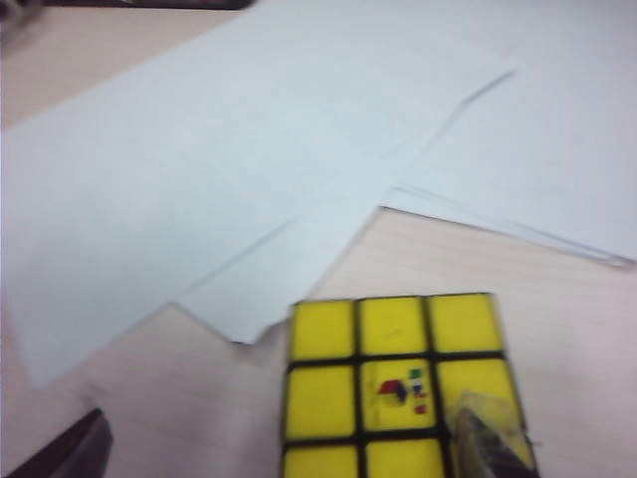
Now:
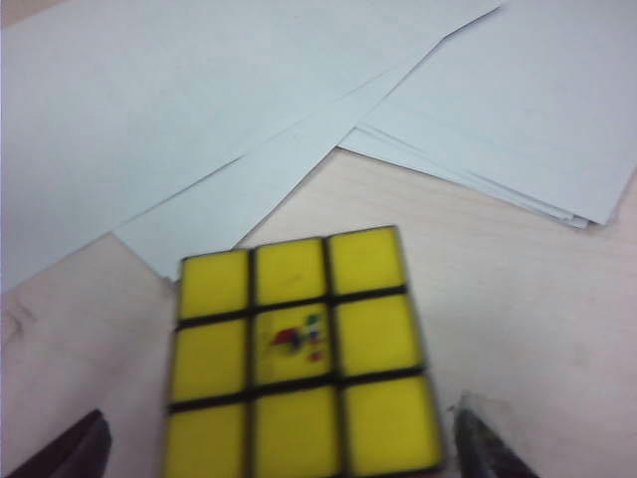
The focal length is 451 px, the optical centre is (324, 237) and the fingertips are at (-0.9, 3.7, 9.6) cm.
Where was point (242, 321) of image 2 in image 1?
[350, 368]
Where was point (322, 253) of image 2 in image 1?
[423, 311]
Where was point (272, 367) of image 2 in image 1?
[379, 416]
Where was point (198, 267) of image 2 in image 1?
[308, 312]
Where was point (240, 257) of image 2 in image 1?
[346, 307]
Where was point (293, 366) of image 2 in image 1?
[399, 417]
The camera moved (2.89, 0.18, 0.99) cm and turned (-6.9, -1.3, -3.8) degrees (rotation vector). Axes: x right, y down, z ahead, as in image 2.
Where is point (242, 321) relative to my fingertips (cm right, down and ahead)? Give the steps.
In image 1: (350, 368)
Lens distortion: small
With the camera's turn undone = (350, 368) rotated by (6.9, 1.3, 3.8) degrees = (353, 313)
Parallax in x = 353 - 242 = 111 px
Pixels from centre = 353 - 324 = 29 px
Depth = (focal length * move right - pixels from centre * move ahead) / parallax = (451 * 2.89 - 29 * 0.99) / 111 = (1303.39 - 28.71) / 111 = 1274.68 / 111 = 11.5 cm
Right of the camera = (x - centre x) * depth / focal length = (242 - 324) * 11.5 / 451 = -2.1 cm
Down from the camera = (y - centre y) * depth / focal length = (321 - 237) * 11.5 / 451 = 2.1 cm
Offset = (right, down, depth) - fingertips = (-2.1, 2.1, 11.5) - (-0.9, 3.7, 9.6) = (-1.2, -1.6, 1.9) cm
Is that point where the fingertips would close? no
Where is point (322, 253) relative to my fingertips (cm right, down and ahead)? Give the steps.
In image 1: (423, 311)
Lens distortion: small
With the camera's turn undone = (423, 311) rotated by (6.9, 1.3, 3.8) degrees = (429, 263)
Parallax in x = 429 - 322 = 107 px
Pixels from centre = 429 - 324 = 105 px
Depth = (focal length * move right - pixels from centre * move ahead) / parallax = (451 * 2.89 - 105 * 0.99) / 107 = (1303.39 - 103.95) / 107 = 1199.44 / 107 = 11.2 cm
Right of the camera = (x - centre x) * depth / focal length = (322 - 324) * 11.2 / 451 = 0.0 cm
Down from the camera = (y - centre y) * depth / focal length = (253 - 237) * 11.2 / 451 = 0.4 cm
Offset = (right, down, depth) - fingertips = (0.0, 0.4, 11.2) - (-0.9, 3.7, 9.6) = (0.9, -3.3, 1.6) cm
Is that point where the fingertips would close? no
